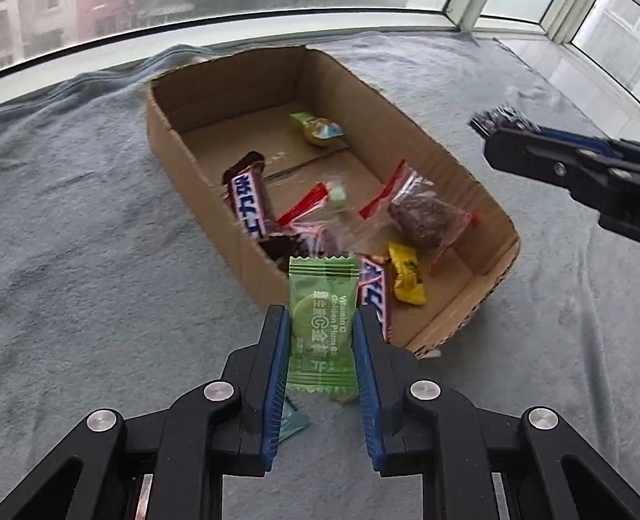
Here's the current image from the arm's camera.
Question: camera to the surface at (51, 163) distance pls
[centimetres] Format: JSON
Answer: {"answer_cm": 25.2}

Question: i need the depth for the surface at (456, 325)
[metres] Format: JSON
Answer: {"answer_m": 0.201}

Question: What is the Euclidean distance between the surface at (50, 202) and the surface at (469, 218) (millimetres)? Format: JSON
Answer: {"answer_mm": 313}

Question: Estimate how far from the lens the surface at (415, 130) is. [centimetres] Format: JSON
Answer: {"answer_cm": 29.3}

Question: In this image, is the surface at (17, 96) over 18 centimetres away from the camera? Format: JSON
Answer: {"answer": true}

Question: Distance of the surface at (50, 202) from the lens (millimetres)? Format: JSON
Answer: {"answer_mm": 236}

